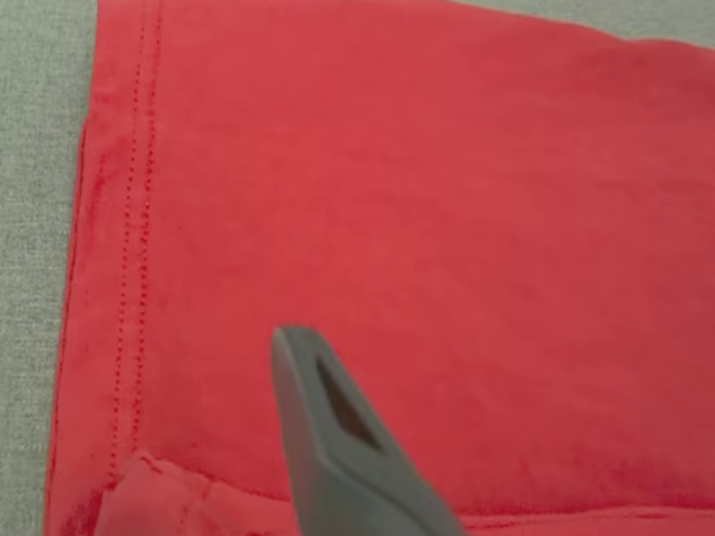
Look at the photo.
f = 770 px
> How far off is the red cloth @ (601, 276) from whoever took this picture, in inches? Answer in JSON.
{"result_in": 8.2}
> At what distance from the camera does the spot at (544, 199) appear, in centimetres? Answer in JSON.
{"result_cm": 21.8}
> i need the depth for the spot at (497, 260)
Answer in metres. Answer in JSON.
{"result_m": 0.203}
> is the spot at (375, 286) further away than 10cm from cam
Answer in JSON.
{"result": true}
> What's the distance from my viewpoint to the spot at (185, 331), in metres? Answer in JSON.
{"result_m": 0.169}
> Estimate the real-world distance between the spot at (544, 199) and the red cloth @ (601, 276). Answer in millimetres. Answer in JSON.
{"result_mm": 24}
